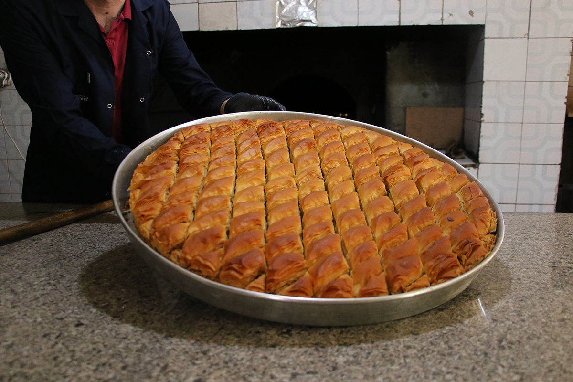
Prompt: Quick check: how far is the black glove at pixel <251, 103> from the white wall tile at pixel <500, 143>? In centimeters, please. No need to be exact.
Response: 125 cm

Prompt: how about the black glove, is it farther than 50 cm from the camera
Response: yes

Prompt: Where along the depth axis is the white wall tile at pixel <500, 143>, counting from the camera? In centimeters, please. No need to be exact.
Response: 201 cm

